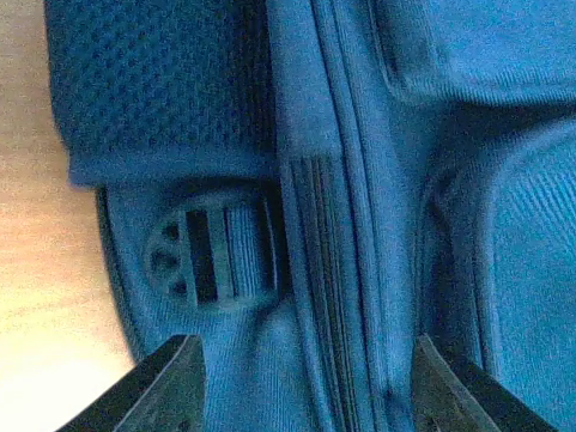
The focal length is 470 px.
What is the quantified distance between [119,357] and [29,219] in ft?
0.189

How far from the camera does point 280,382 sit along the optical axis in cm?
12.6

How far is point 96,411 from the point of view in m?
0.065

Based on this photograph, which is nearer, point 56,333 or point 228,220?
point 228,220

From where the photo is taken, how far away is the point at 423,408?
87 millimetres

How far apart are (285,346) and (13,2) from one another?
0.459 feet

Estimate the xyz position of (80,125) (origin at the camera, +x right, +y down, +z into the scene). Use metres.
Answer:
(-0.050, -0.022, 0.113)

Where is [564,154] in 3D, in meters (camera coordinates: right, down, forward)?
(0.078, -0.017, 0.128)

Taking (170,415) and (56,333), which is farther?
(56,333)

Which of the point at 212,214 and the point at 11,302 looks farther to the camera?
the point at 11,302

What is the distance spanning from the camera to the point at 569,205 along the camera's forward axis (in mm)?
130

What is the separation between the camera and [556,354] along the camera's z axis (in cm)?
13.1

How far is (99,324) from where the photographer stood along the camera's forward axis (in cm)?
16.9

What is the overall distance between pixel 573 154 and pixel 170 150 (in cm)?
11.2

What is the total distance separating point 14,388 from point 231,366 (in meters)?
0.081

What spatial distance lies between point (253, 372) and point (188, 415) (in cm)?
4.3

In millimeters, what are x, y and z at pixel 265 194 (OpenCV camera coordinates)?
(-6, -6, 130)

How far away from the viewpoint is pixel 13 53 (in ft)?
0.501

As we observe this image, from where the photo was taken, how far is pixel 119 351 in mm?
172

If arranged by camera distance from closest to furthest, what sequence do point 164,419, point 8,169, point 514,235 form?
point 164,419 → point 514,235 → point 8,169

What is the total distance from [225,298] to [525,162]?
87 mm

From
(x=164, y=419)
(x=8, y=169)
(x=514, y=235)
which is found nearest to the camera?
(x=164, y=419)

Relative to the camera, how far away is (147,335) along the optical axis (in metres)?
0.123
